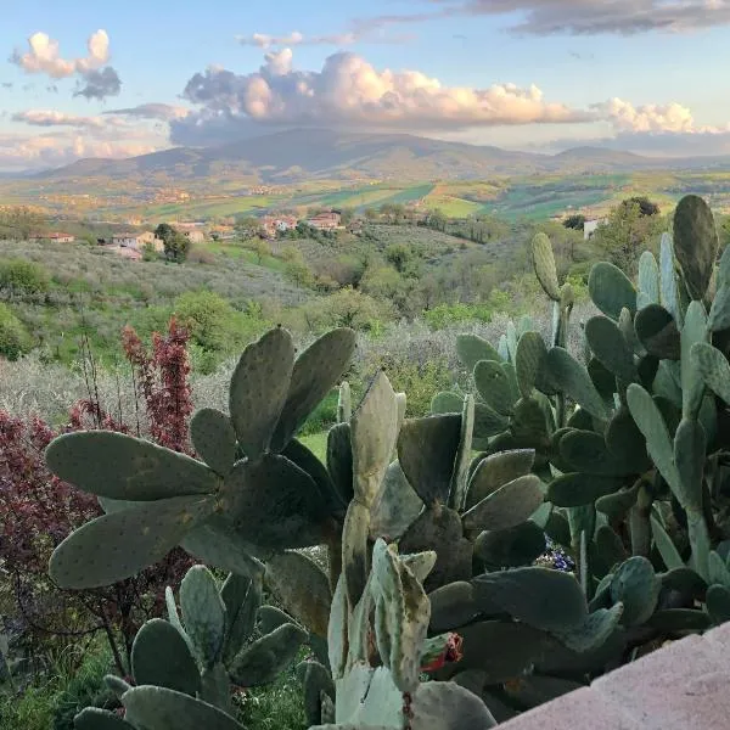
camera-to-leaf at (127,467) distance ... 296 cm
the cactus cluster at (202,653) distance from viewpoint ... 348 cm
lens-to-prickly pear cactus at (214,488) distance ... 306 cm
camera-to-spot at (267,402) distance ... 297 cm
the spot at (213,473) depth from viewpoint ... 304 cm
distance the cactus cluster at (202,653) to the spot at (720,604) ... 127 cm
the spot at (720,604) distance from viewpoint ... 324 cm
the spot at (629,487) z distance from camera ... 391 cm
